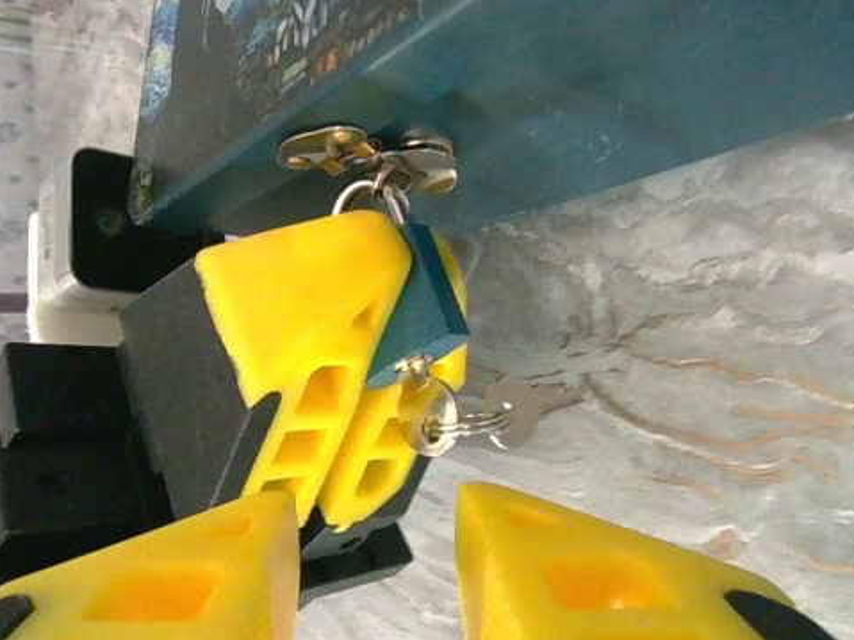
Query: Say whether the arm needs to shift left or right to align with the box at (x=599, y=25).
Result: Compared with the jaws, the box at (x=599, y=25) is off to the right.
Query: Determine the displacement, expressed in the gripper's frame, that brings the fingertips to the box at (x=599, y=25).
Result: The hand-frame displacement from the fingertips to the box at (x=599, y=25) is 2.9cm right, 6.0cm up and 2.6cm forward.
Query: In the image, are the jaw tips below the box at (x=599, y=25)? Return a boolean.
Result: True.
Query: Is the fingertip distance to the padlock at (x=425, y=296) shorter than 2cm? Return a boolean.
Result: false
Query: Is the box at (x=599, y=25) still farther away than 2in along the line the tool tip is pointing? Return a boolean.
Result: false
